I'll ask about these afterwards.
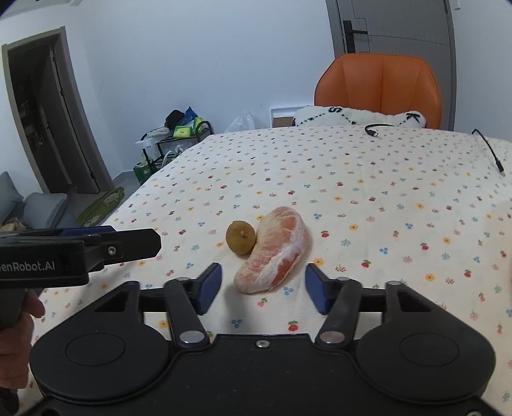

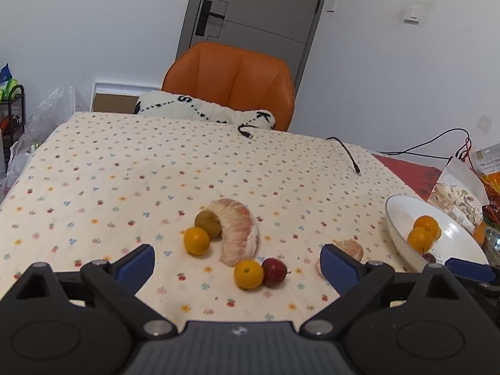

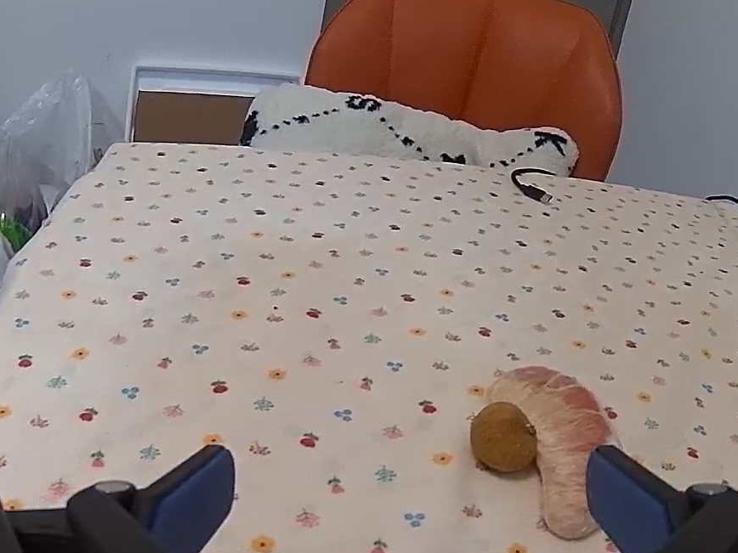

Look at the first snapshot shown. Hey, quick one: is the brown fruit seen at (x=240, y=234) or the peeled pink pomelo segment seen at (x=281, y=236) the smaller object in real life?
The brown fruit.
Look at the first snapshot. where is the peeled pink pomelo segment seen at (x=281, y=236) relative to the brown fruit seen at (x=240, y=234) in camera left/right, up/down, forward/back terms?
32mm to the right / 0mm down / 10mm back.
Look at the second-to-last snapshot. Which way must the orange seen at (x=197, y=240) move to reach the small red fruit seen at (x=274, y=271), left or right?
Right.
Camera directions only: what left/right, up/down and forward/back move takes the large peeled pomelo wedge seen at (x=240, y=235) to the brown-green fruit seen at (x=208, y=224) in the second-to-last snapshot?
31mm to the left / 11mm up / 2mm back.
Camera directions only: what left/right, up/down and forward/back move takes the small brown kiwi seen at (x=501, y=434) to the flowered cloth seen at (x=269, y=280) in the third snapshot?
111mm to the left / 63mm up / 95mm forward.
